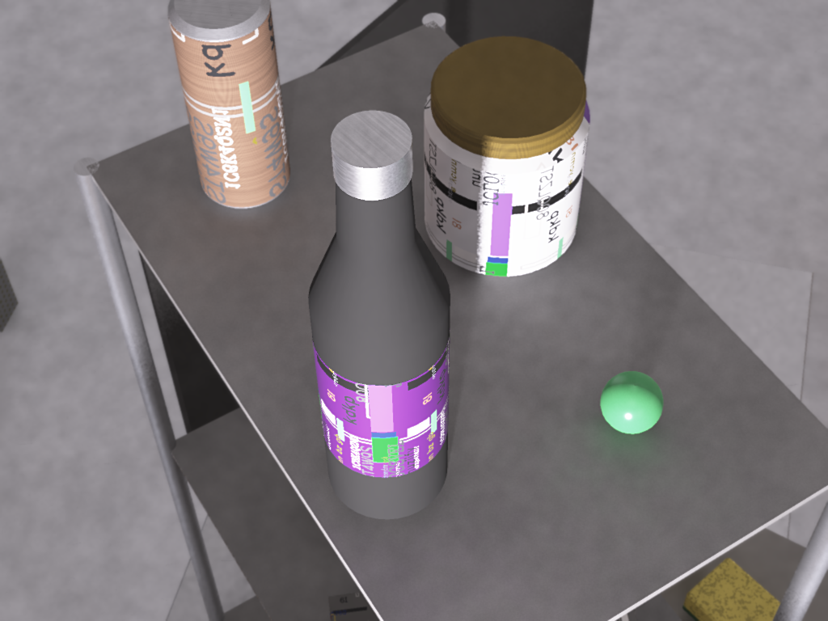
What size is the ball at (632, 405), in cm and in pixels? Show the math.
True span ~ 3.1 cm
Opposite edges: (632, 371), (632, 433)
Span in the image = 433 - 371 = 62 px
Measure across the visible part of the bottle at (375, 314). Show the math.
True span ~ 5.8 cm
Opposite edges: (310, 314), (449, 314)
Span in the image = 449 - 310 = 139 px
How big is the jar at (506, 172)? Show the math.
True span ~ 12.9 cm
Opposite edges: (506, 36), (506, 276)
Span in the image = 276 - 36 = 240 px
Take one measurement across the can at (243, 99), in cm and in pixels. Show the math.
True span ~ 5.1 cm
Opposite edges: (186, 106), (280, 95)
Span in the image = sqrt((280 - 186)**2 + (106 - 95)**2) = 95 px
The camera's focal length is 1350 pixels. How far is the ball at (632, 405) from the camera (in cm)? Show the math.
Distance = focal length * true span / span in the image = 1350 * 3.1 / 62 = 67.5 cm
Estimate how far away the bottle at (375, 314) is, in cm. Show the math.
Distance = focal length * true span / span in the image = 1350 * 5.8 / 139 = 56.3 cm
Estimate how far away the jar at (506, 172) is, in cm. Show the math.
Distance = focal length * true span / span in the image = 1350 * 12.9 / 240 = 72.6 cm
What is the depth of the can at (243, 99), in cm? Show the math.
Distance = focal length * true span / span in the image = 1350 * 5.1 / 95 = 72.5 cm
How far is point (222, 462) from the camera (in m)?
1.046
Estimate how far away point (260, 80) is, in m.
0.717
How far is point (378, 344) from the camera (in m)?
0.551
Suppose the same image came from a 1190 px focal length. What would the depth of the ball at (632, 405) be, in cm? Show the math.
Distance = focal length * true span / span in the image = 1190 * 3.1 / 62 = 59.5 cm
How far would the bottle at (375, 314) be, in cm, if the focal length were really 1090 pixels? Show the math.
Distance = focal length * true span / span in the image = 1090 * 5.8 / 139 = 45.5 cm
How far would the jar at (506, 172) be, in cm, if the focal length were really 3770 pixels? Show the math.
Distance = focal length * true span / span in the image = 3770 * 12.9 / 240 = 202.6 cm
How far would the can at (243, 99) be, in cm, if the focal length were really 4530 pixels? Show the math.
Distance = focal length * true span / span in the image = 4530 * 5.1 / 95 = 243.2 cm
